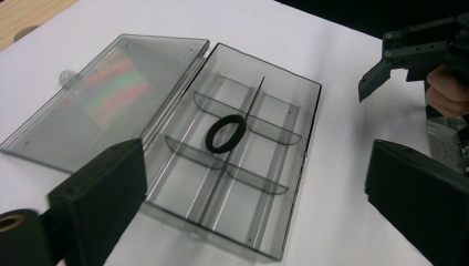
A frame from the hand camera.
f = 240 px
Question: I'd like to know which is nearer the camera: point (415, 96) or point (47, 177).
Answer: point (47, 177)

Question: Quick one: depth of point (353, 207)? Use mm.
Answer: about 239 mm

Question: How much distance separates the camera from point (390, 61)? Use mm.
Answer: about 224 mm

Question: Distance from point (415, 96) to point (220, 214)? Use mm.
Answer: about 326 mm

Question: Give the depth of point (220, 214) relative to the camera. Use mm.
Answer: about 212 mm

Question: Give me the direct distance from point (353, 207) to point (316, 202). Use mm.
Answer: about 40 mm

